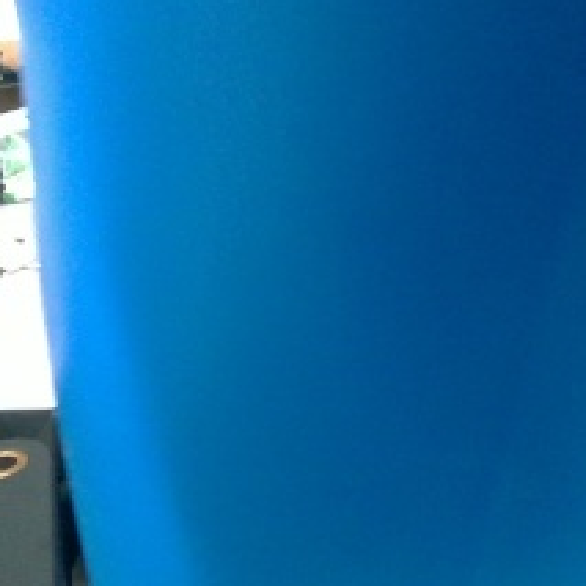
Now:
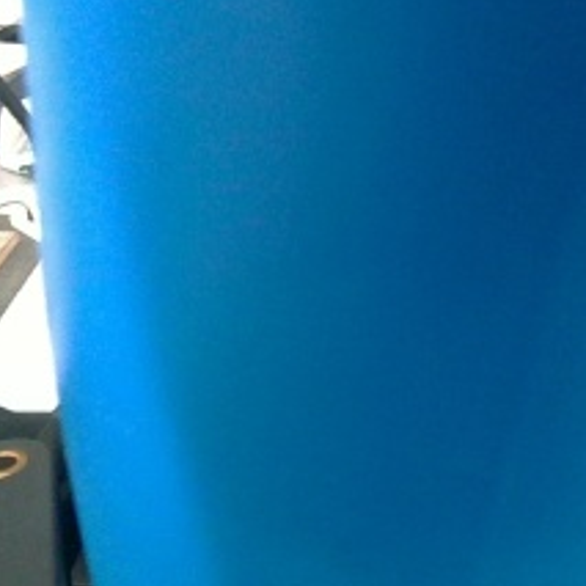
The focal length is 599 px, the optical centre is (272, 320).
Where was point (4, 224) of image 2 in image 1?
out of view
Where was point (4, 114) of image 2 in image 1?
out of view
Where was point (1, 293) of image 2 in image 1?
out of view
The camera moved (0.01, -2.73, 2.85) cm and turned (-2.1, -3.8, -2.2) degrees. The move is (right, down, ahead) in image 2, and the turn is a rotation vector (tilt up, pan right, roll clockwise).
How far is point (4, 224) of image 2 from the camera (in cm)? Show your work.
Match in image 1: out of view, so can't triangulate
Depth by eye ≈ 171.6 cm
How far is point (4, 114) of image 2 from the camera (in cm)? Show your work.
Match in image 1: out of view, so can't triangulate
Depth by eye ≈ 189.5 cm
